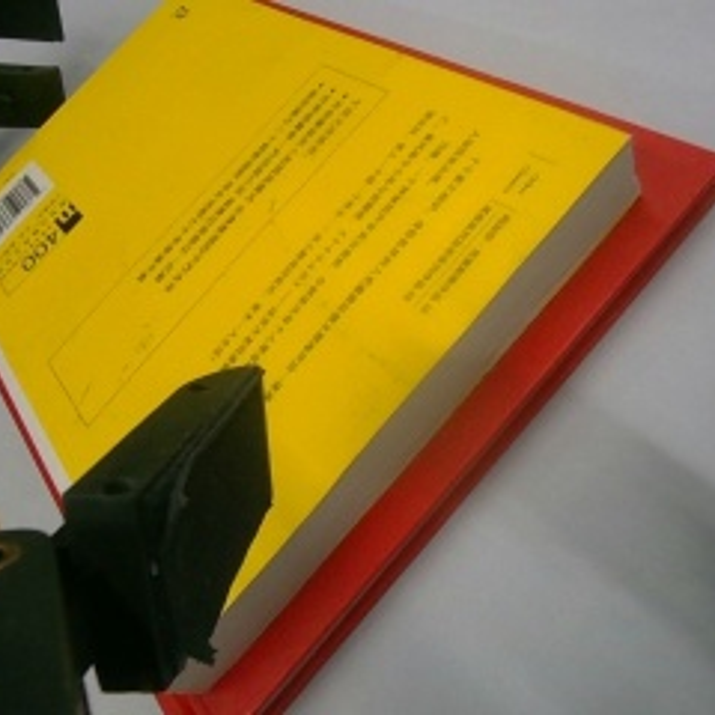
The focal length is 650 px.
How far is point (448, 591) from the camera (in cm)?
14.1
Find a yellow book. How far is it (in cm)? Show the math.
Location: (293, 204)
Edges: (54, 486), (426, 59)
Size in the image = √((426 − 54)² + (486 − 59)²) = 566 px
Actual size ≈ 14.8 cm
Distance from the camera = focal length × actual size / size in the image = 650 × 14.8 / 566 = 17.0 cm
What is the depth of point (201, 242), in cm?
18.1
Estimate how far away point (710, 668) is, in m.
0.116
